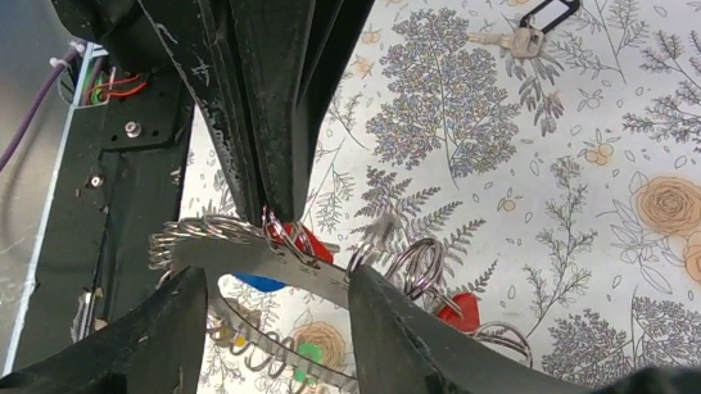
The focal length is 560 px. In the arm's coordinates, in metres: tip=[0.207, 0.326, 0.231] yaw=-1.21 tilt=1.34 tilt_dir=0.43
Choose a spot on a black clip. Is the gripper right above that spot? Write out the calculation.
Black clip: at (571, 0)
Where the gripper would land: (385, 391)
Offset right in the image: about 0.163 m
Offset up in the image: about 0.272 m
Image right, in the arm's axes = (cos(yaw), sin(yaw)) = (cos(-1.21), sin(-1.21)) = (0.353, -0.936)
Image up, in the arm's axes = (-sin(yaw), cos(yaw)) = (0.936, 0.353)
Move = offset right * image right + offset up * image up = 0.163 * (0.353, -0.936) + 0.272 * (0.936, 0.353) = (0.312, -0.057) m
Target = tip + move = (0.207, 0.326) + (0.312, -0.057) = (0.519, 0.269) m
Distance to move = sqrt(0.312^2 + (-0.057)^2) = 0.317 m
Lined up (within 0.02 m)? 0.317 >= 0.02, so no
